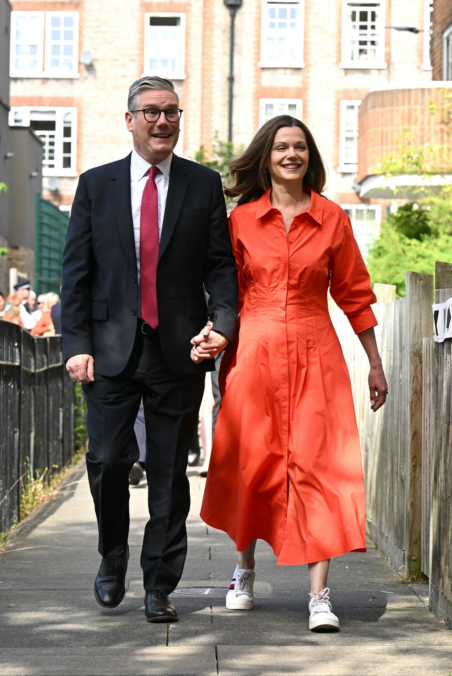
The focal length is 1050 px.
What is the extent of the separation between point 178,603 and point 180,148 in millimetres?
31767

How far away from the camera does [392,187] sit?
62.4ft

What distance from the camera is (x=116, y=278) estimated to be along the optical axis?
4.43 m

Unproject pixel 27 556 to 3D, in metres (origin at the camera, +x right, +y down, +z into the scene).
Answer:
(-1.13, 1.24, 5.98)

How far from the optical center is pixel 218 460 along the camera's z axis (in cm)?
470

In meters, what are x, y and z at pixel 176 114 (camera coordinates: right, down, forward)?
(-0.21, -0.96, 4.53)

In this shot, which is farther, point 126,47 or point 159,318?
point 126,47

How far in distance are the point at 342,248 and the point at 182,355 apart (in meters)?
0.88

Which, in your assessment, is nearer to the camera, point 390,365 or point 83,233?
point 83,233

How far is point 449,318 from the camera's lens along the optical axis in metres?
4.30

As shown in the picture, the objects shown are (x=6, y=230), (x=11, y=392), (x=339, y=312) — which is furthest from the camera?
(x=6, y=230)

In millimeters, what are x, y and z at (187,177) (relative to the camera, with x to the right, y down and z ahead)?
(-169, -700, 4605)

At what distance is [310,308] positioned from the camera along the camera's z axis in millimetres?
4605

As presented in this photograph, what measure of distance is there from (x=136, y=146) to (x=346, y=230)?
101 centimetres

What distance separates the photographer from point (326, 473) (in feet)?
14.7

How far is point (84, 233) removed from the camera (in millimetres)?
4508

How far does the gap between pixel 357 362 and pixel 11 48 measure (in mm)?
31648

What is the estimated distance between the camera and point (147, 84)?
4508 mm

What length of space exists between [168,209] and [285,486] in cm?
129

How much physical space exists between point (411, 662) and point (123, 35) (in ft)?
112

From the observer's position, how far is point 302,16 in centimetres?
3541

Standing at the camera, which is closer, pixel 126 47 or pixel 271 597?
pixel 271 597

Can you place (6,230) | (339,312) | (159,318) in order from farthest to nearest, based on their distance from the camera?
(6,230) > (339,312) > (159,318)
